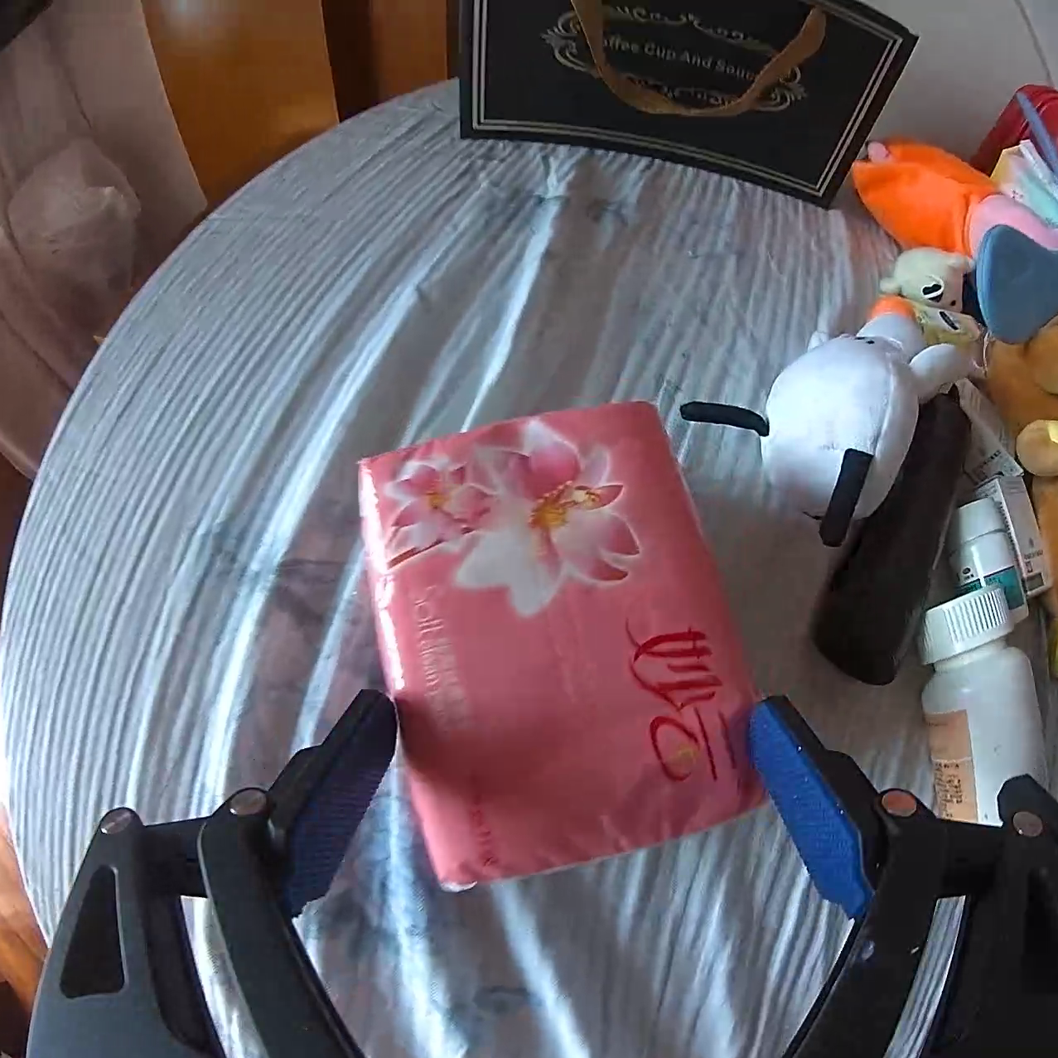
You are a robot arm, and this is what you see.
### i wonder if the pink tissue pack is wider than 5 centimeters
yes

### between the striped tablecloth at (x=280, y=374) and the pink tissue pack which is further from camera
the striped tablecloth

